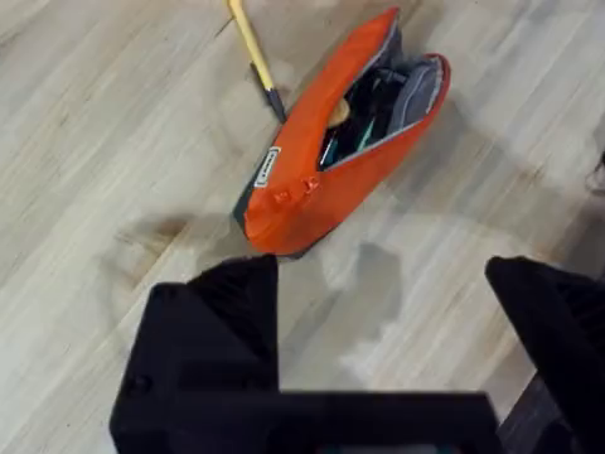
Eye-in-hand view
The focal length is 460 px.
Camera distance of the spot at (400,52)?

Roughly 0.426m.

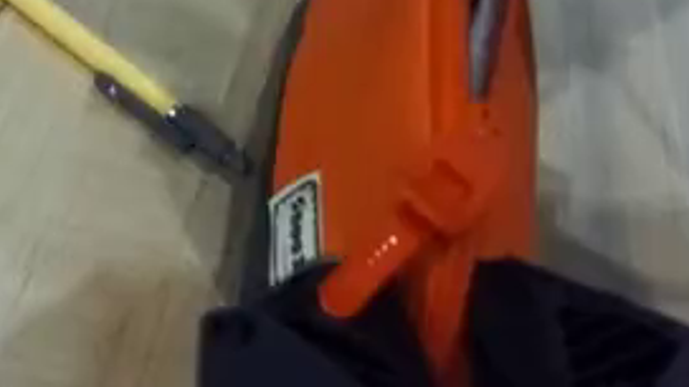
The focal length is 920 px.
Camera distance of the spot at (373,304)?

Roughly 0.180m.

